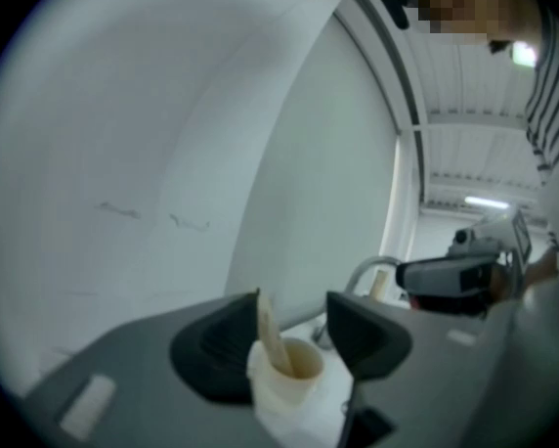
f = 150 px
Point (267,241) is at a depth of 0.392 meters.
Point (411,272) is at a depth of 0.096 meters.
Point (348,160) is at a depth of 0.613 meters.
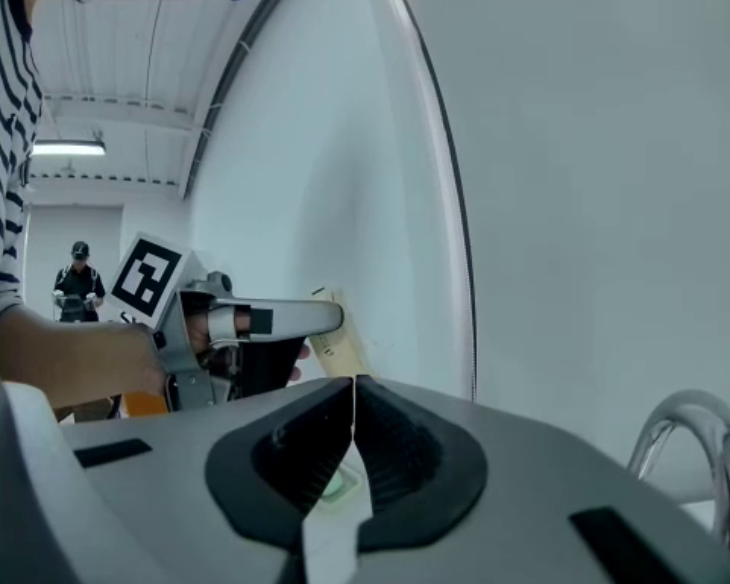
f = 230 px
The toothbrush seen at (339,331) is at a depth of 0.207 meters.
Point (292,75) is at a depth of 0.498 meters.
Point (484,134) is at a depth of 0.334 meters.
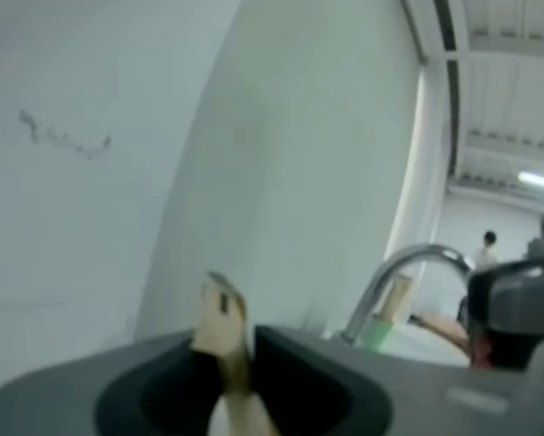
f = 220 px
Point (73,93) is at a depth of 0.063 meters.
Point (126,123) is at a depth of 0.083 meters.
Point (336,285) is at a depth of 0.808 meters.
